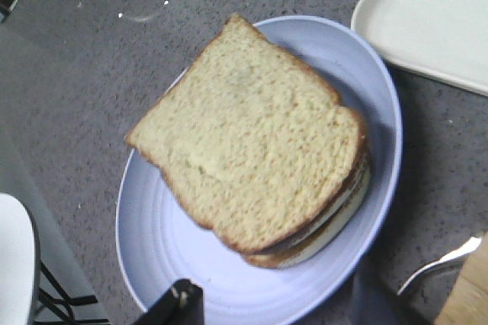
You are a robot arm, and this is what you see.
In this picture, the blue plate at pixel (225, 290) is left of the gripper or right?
Left, I think.
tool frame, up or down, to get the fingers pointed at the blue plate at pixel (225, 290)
You'd move down.
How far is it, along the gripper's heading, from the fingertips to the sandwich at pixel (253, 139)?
12.7 centimetres forward.
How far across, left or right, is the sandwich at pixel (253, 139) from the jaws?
That's 1.1 centimetres to the left.
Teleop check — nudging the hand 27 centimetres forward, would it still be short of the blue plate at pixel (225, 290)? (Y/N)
N.
